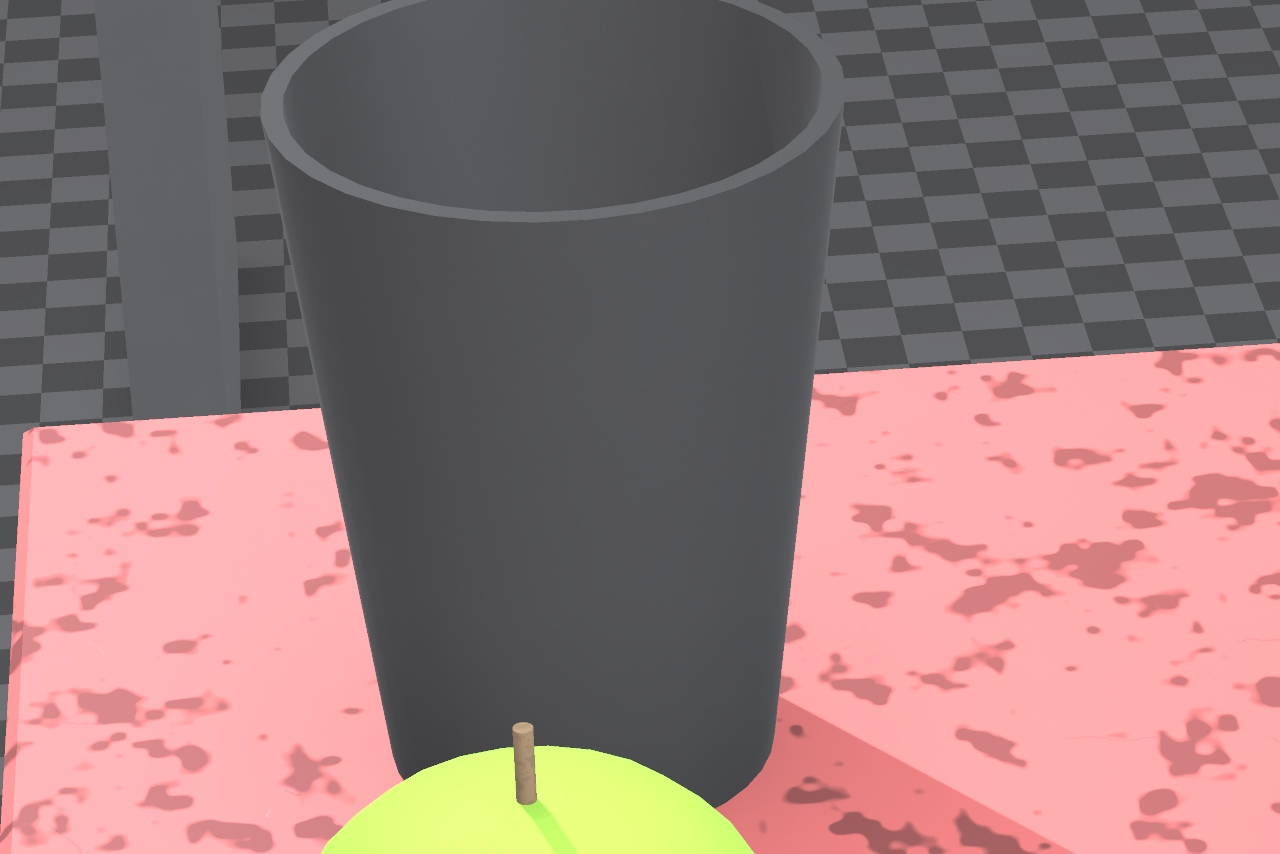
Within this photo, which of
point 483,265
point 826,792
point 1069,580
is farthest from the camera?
point 1069,580

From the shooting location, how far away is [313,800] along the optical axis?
72.8cm

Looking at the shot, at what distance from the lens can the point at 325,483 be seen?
31.84 inches

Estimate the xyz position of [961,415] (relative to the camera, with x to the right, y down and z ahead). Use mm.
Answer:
(52, -2, 821)

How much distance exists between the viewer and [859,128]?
9.922ft

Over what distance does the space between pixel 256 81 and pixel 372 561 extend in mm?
2424

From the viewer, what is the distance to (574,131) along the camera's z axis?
0.731 m

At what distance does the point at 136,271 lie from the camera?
7.963 feet

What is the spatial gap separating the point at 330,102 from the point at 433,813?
0.132 meters

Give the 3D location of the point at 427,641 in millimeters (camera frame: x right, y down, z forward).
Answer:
(-29, 30, 705)

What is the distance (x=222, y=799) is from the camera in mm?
729

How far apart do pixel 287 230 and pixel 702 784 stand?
0.099 m

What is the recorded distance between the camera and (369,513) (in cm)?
70.0

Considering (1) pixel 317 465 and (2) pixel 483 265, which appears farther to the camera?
(1) pixel 317 465

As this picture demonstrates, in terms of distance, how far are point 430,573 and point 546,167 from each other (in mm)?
70

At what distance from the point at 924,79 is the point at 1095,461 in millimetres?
2287

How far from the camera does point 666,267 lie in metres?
0.664

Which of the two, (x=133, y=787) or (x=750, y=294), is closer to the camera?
(x=750, y=294)

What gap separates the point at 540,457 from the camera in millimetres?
678

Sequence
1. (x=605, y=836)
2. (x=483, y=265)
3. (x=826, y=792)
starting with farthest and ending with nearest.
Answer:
(x=826, y=792)
(x=483, y=265)
(x=605, y=836)

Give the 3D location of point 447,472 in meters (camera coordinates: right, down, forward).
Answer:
(-0.026, 0.006, 0.684)

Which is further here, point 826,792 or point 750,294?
point 826,792

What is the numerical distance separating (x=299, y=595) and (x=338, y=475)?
7.4 cm
